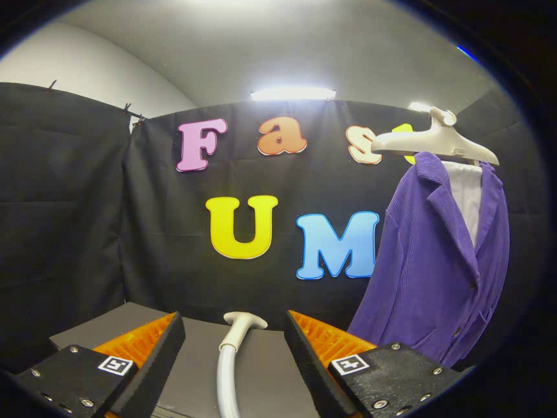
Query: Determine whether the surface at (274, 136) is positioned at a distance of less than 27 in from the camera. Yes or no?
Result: No.
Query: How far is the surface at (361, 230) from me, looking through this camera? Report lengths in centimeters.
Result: Around 86.5 cm.
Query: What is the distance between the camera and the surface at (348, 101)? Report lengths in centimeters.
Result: Around 99.2 cm.
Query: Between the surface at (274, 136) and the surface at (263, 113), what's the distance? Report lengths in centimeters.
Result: Around 17.9 cm.
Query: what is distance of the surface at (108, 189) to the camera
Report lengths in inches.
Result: Around 29.6 in.
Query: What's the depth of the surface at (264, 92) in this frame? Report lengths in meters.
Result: Around 2.329 m.
